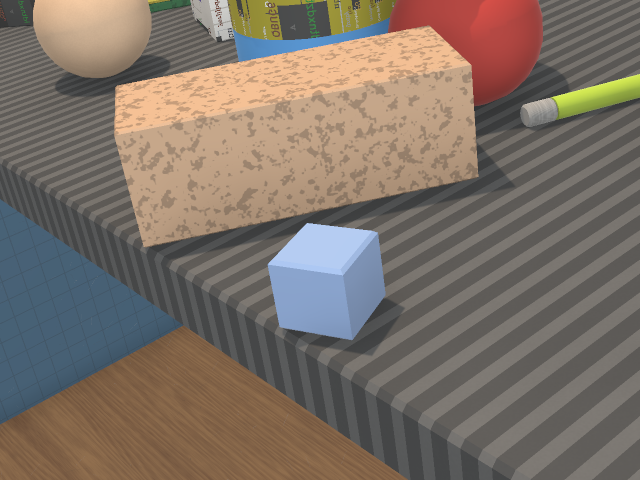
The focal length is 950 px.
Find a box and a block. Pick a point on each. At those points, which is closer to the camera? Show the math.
Box: pixel (295, 133), depth ≈ 35.4 cm
Block: pixel (328, 280), depth ≈ 28.4 cm
Comparison: 28.4 < 35.4
Answer: block
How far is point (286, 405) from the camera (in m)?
1.367
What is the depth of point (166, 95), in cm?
37.0
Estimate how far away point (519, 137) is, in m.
0.406
